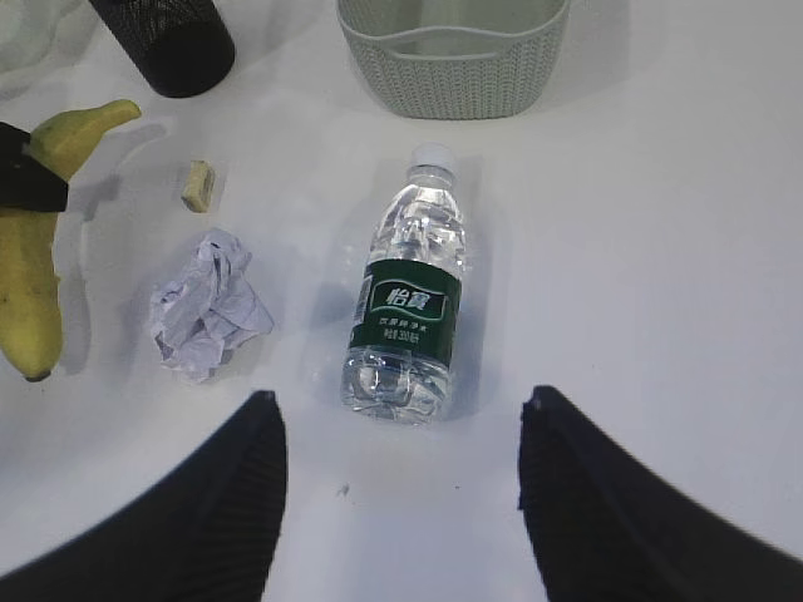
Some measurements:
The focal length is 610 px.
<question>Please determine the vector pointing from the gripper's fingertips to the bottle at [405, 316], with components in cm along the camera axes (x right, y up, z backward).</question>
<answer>0.2, 0.4, -21.7</answer>
